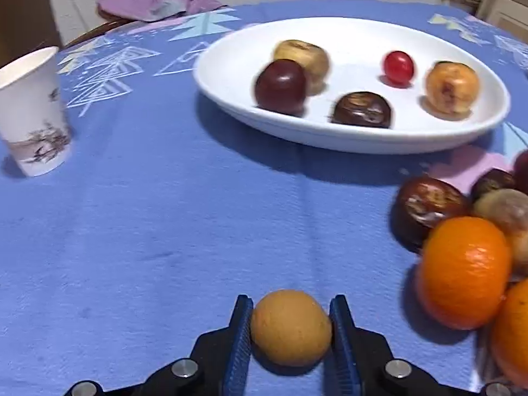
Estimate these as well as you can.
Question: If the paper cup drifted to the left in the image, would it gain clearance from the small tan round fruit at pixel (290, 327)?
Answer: Yes

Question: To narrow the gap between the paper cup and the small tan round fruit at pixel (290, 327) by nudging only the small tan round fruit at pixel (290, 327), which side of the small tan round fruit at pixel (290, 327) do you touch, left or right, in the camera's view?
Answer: Right

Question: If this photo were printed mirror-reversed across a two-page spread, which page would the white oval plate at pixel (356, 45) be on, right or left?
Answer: Left

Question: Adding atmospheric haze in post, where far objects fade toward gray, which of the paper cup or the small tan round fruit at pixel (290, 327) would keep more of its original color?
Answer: The small tan round fruit

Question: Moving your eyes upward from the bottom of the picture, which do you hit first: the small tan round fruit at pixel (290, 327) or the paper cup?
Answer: The small tan round fruit

